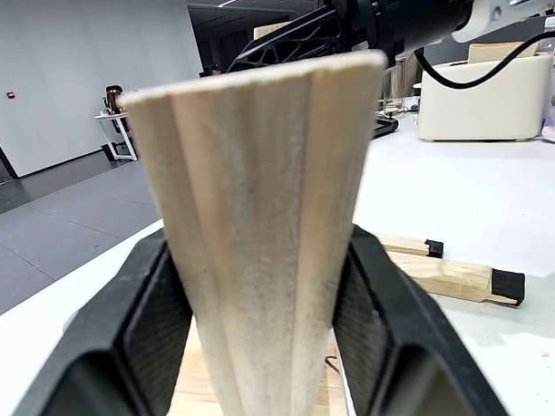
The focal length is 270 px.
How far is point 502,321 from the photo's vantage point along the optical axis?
224 mm

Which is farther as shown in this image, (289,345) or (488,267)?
(488,267)

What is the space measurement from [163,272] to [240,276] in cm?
1.7

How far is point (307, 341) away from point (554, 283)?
1.001 feet

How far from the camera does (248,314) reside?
66mm

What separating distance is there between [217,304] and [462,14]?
0.236 m

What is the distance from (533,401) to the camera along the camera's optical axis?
16.9cm

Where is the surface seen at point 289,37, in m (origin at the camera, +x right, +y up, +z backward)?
(0.008, 0.108, -0.179)

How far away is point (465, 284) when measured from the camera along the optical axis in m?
0.246

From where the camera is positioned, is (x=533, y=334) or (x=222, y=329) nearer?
(x=222, y=329)

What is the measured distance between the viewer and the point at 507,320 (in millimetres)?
224

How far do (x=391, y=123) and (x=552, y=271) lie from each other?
2.048ft

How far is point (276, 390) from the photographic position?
0.083 m

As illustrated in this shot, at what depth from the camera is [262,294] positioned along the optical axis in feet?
0.208

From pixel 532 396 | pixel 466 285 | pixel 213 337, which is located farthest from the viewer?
pixel 466 285

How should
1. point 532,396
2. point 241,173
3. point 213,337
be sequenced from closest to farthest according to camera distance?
point 241,173 → point 213,337 → point 532,396

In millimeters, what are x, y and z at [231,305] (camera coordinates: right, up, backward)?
(-11, -24, -66)

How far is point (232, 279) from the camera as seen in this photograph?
6.2cm

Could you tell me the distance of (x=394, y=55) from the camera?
7.58 inches

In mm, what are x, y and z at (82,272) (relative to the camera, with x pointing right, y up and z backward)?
(-279, -92, -390)

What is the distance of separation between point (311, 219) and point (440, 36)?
0.673 feet
